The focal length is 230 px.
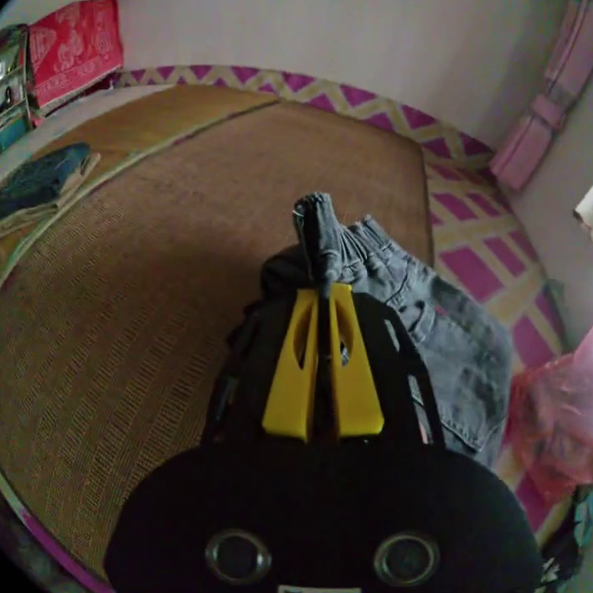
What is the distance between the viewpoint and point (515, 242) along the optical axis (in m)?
0.708

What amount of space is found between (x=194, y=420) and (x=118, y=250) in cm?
37.6

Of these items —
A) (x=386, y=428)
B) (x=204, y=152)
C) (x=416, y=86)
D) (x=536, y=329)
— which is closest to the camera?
(x=386, y=428)

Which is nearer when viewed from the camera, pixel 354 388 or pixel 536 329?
pixel 354 388

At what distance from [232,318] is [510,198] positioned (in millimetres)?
1554

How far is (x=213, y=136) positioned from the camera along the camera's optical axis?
2.453ft

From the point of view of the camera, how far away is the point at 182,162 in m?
0.624

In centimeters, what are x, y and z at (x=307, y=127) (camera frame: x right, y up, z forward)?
(3.0, 76.1, 91.4)

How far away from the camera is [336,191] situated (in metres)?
0.638

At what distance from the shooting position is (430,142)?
1120 mm

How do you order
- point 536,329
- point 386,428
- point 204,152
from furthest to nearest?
point 204,152 → point 536,329 → point 386,428

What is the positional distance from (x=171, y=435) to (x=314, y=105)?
66.19 inches

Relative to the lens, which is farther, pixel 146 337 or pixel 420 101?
pixel 420 101

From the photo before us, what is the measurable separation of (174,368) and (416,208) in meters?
0.771

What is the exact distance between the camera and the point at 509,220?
2.682ft

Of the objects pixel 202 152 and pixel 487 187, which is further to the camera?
pixel 487 187

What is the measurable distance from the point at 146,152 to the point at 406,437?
96.7 centimetres

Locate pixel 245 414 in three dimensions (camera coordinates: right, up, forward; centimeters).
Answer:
(-1.5, -3.4, 6.4)

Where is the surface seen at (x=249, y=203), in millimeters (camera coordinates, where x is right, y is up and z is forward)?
(-120, 223, 550)

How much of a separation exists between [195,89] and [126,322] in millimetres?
1706

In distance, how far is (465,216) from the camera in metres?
0.720

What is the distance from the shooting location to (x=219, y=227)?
0.494 metres

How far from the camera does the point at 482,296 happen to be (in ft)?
1.641
